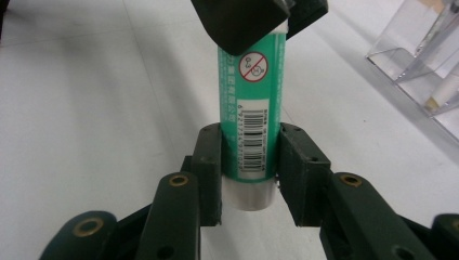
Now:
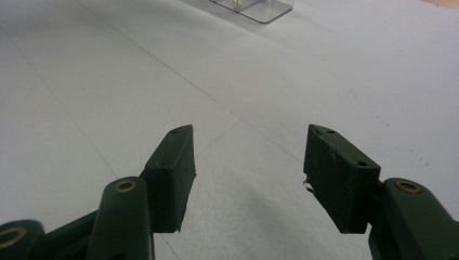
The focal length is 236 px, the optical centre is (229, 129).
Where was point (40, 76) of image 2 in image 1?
[169, 133]
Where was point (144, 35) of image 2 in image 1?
[303, 109]
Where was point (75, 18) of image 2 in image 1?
[215, 44]
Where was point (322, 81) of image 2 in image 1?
out of view
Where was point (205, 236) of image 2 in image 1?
out of view
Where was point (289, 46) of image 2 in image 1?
out of view
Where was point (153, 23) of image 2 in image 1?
[313, 90]
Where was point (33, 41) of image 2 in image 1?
[165, 66]
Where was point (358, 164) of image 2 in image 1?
on the gripper
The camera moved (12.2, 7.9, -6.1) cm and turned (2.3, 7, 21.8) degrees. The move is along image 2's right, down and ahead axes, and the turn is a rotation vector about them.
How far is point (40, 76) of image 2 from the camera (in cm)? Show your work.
In image 1: (169, 133)
Lens distortion: small
With the camera's turn undone = (169, 133) rotated by (-2.3, -7, -21.8) degrees = (146, 171)
Disparity in x = 146 - 40 = 106 px
Pixels from centre = 146 - 229 = -83 px
Depth = (focal length × move right - pixels from centre × move ahead) / disparity = (236 × 12.2 - (-83) × (-6.1)) / 106 = (2879.2 - 506.3) / 106 = 2372.9 / 106 = 22.4 cm
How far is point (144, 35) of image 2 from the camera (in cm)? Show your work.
In image 1: (303, 109)
Lens distortion: small
With the camera's turn undone = (303, 109) rotated by (-2.3, -7, -21.8) degrees = (262, 99)
Disparity in x = 262 - 144 = 118 px
Pixels from centre = 262 - 229 = 33 px
Depth = (focal length × move right - pixels from centre × move ahead) / disparity = (236 × 12.2 - 33 × (-6.1)) / 118 = (2879.2 - (-201.3)) / 118 = 3080.5 / 118 = 26.1 cm
